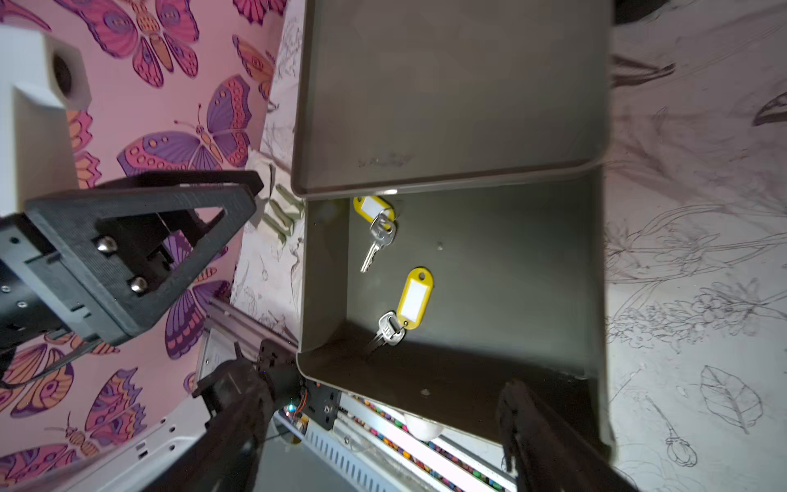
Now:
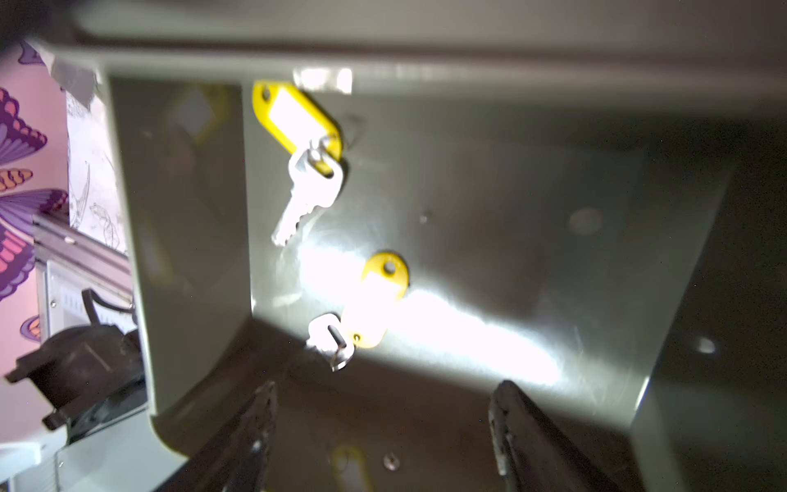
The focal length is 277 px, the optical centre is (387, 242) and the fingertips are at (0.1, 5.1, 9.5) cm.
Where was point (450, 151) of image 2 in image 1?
[449, 209]
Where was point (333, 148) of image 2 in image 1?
[390, 216]
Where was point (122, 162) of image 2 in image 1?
[307, 234]
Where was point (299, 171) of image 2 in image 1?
[374, 230]
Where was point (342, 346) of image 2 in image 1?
[397, 331]
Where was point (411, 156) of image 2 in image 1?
[429, 214]
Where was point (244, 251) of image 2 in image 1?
[345, 283]
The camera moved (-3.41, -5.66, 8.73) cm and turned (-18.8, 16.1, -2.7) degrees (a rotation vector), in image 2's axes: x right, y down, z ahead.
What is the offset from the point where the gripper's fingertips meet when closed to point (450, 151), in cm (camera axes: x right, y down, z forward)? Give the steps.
Same point in image 1: (449, 209)
Lens distortion: small
With the camera's turn undone = (449, 209) rotated by (18.8, -16.1, 2.7) degrees = (375, 112)
Parallax in x = 375 - 450 = -75 px
Pixels from centre = 375 - 387 = -12 px
Depth = (focal length * move right - pixels from centre * move ahead) / parallax = (277 * (-3.41) - (-12) * 8.73) / (-75) = (-944.57 - (-104.76)) / (-75) = -839.81 / (-75) = 11.2 cm
Right of the camera ~ 2.6 cm
Down from the camera ~ -3.4 cm
Offset = (right, down, depth) - fingertips = (2.6, -3.4, 11.2) - (0.1, 5.1, 9.5) = (2.5, -8.5, 1.7) cm
Between the fingers? no
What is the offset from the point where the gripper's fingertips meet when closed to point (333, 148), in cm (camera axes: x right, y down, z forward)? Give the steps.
Same point in image 1: (390, 216)
Lens distortion: small
With the camera's turn undone = (390, 216) rotated by (18.8, -16.1, 2.7) degrees = (310, 112)
Parallax in y = 112 - 148 = -36 px
Pixels from centre = 112 - 242 = -130 px
Depth = (focal length * move down - pixels from centre * move ahead) / parallax = (277 * (-5.66) - (-130) * 8.73) / (-36) = (-1567.82 - (-1134.9)) / (-36) = -432.92 / (-36) = 12.0 cm
Right of the camera ~ -2.4 cm
Down from the camera ~ -3.8 cm
Offset = (right, down, depth) - fingertips = (-2.4, -3.8, 12.0) - (0.1, 5.1, 9.5) = (-2.5, -8.9, 2.5) cm
Between the fingers? no
